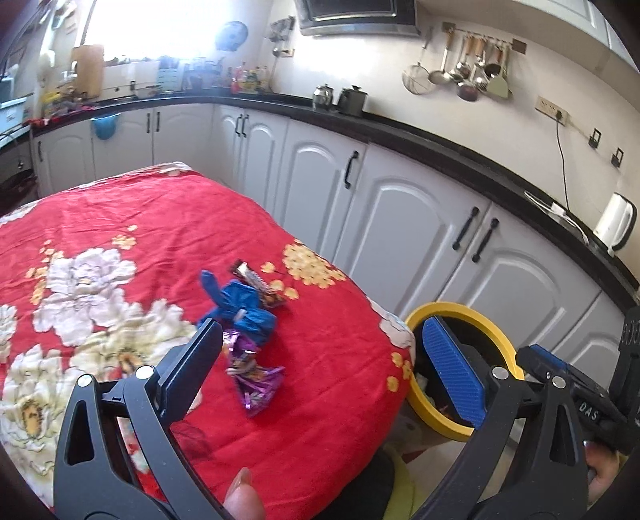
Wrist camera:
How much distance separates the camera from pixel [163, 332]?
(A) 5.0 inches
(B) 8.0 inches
(B) 8.0 inches
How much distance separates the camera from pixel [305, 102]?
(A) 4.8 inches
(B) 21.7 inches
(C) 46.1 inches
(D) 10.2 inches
(C) 46.1 inches
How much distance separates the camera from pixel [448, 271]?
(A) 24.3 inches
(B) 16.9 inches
(A) 24.3 inches
